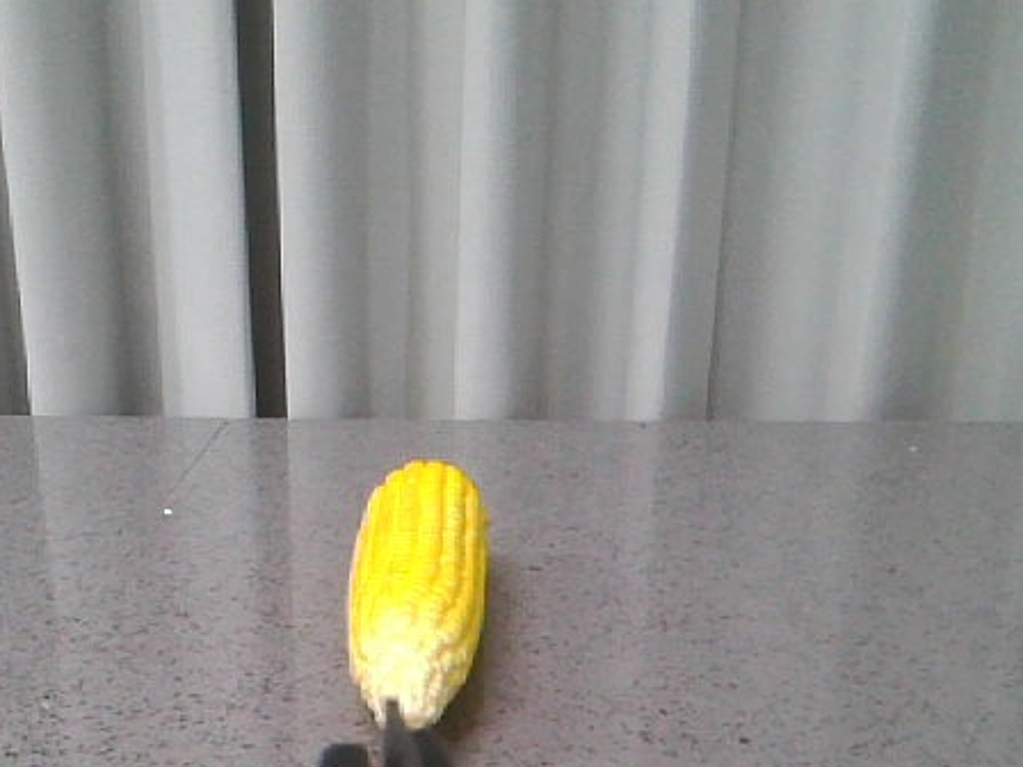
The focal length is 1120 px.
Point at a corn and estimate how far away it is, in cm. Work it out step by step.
Pixel: (416, 571)
Edge pixels: (349, 590), (484, 597)
Span in pixels = sqrt((484 - 349)^2 + (597 - 590)^2) = 135 px
True span: about 4.5 cm
Distance = focal length * true span / span in pixels = 1120 * 4.5 / 135 = 37.3 cm
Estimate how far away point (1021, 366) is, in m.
0.724
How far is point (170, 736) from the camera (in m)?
0.350
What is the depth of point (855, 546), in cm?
50.6
